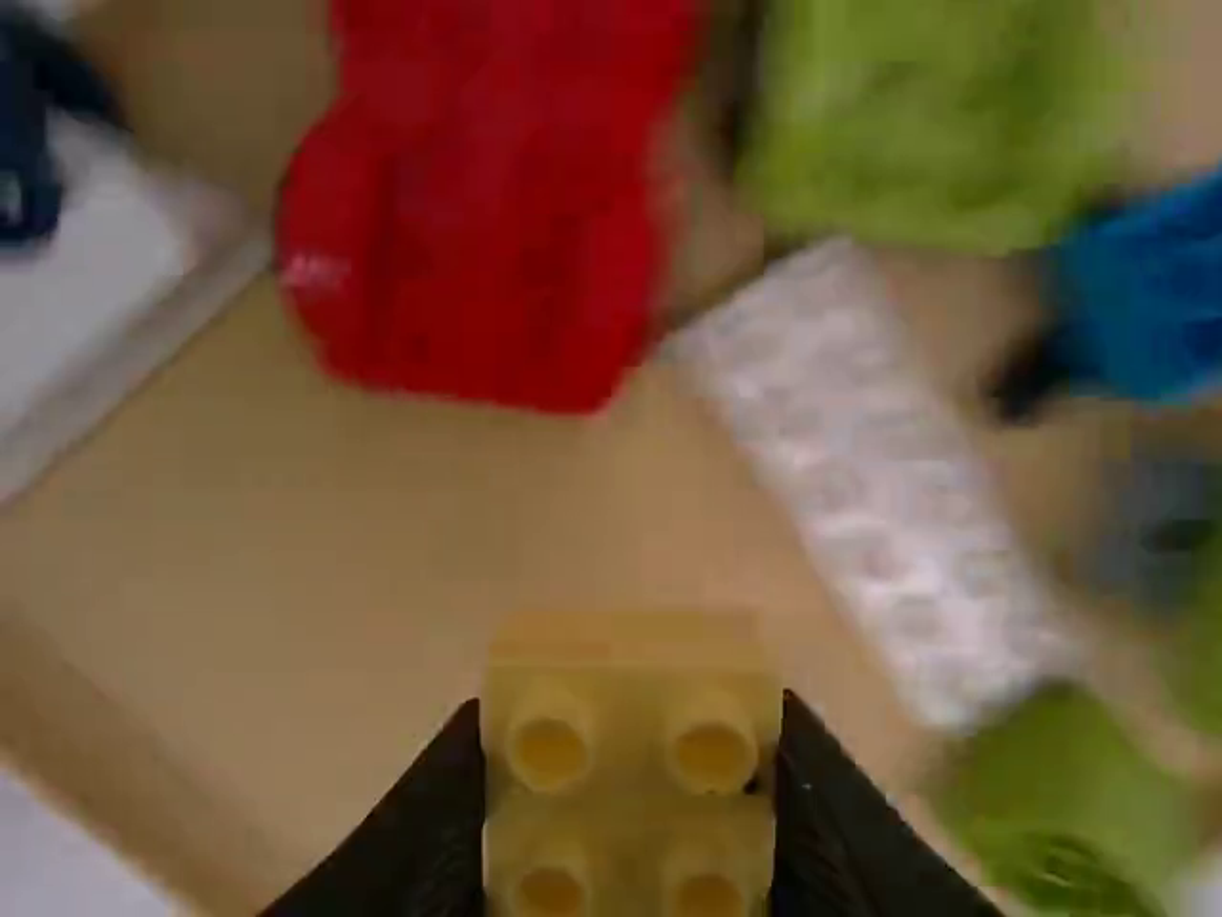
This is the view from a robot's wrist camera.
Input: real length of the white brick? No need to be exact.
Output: 104 mm
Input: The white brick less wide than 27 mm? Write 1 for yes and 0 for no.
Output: 0
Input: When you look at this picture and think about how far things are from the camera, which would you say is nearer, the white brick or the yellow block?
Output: the yellow block
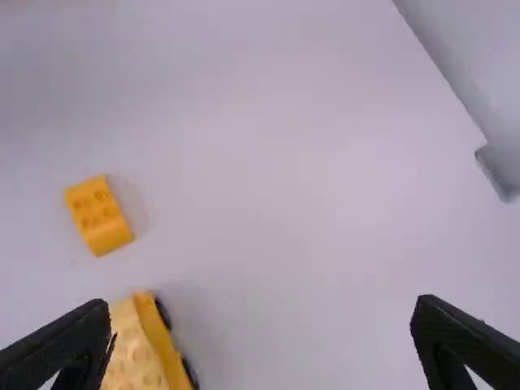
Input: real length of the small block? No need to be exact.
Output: 59 mm
